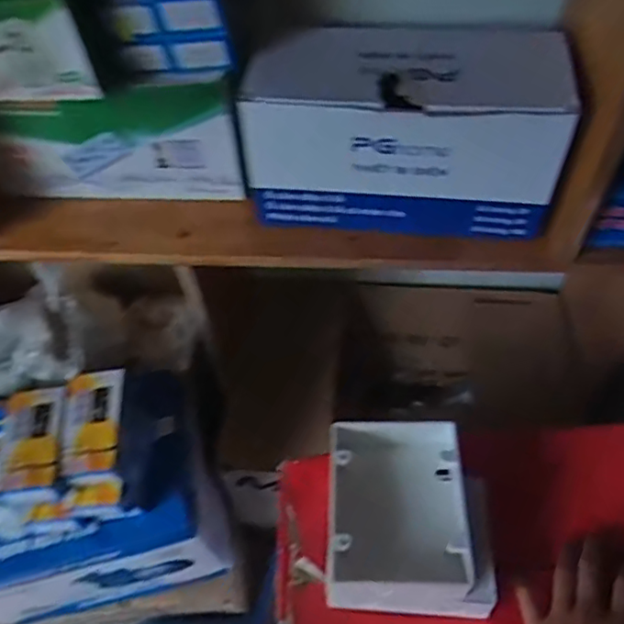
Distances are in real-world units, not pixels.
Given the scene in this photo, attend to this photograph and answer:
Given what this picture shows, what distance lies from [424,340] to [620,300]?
300 mm

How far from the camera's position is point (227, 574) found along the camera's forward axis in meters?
0.845

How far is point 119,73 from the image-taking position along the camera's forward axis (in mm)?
545

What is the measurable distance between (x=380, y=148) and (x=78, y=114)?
29.1 cm

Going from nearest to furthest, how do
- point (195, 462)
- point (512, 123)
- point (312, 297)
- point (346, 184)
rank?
point (512, 123) → point (346, 184) → point (195, 462) → point (312, 297)

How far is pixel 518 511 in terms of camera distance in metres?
0.593

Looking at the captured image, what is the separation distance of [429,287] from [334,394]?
0.222 m

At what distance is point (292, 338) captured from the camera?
83.2cm

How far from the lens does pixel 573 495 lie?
1.930 feet

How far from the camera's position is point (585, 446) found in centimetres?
58.2

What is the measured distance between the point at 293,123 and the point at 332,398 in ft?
1.429

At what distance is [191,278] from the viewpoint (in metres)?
0.637

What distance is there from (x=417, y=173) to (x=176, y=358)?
48.2 cm

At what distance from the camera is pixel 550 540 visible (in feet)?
1.913

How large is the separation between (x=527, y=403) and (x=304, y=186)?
1.602ft

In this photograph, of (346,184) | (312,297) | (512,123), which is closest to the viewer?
(512,123)

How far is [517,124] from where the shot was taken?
51.1 cm

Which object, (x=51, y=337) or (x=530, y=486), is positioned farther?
(x=51, y=337)

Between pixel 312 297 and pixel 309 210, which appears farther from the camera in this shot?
pixel 312 297

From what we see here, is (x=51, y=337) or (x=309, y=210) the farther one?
(x=51, y=337)

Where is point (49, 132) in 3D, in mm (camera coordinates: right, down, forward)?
(-262, -179, 601)

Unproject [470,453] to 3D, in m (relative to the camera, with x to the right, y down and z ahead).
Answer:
(0.157, 0.141, 0.600)

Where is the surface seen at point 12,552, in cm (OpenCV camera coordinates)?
(-31.9, 25.6, 64.2)
